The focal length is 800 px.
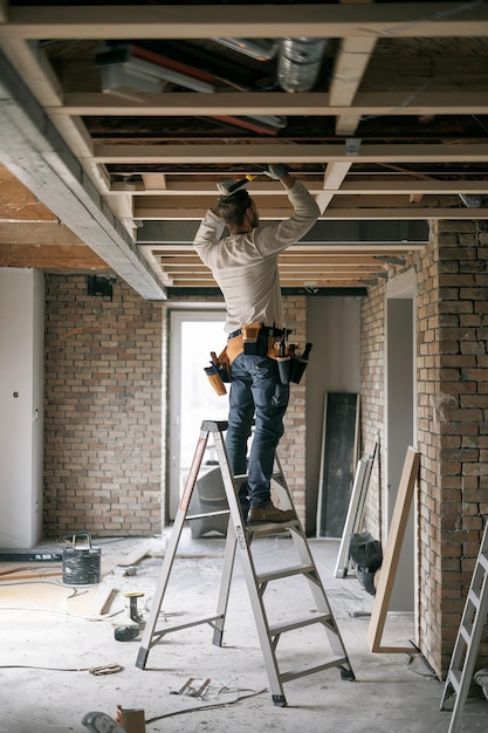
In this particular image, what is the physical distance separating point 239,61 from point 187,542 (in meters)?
6.65

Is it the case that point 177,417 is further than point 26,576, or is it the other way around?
point 177,417

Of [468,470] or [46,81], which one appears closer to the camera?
[46,81]

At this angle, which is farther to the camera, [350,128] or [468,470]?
[468,470]

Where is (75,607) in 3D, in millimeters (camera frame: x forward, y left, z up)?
(6117, 1294, -1846)

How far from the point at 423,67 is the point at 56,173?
1329 millimetres

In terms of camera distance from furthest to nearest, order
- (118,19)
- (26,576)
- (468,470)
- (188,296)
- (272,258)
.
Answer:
(188,296)
(26,576)
(468,470)
(272,258)
(118,19)

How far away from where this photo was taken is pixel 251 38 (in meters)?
2.13

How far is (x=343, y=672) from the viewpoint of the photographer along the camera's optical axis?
4.72m

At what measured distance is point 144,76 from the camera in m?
2.31

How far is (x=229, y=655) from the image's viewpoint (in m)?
5.10

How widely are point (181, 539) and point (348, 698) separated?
172 inches

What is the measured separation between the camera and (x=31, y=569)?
7301mm

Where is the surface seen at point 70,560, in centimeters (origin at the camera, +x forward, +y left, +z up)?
(680, 148, -165)

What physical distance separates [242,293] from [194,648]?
2581mm

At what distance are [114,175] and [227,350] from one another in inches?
42.9

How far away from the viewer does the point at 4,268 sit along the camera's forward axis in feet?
26.4

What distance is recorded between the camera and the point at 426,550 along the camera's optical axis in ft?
16.4

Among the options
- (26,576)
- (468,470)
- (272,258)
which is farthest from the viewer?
(26,576)

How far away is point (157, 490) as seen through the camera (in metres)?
8.83

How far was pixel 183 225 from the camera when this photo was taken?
4711 mm

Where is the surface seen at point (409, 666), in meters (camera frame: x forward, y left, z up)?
(4.93, -1.02, -1.86)

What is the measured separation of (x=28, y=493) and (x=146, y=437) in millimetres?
1449
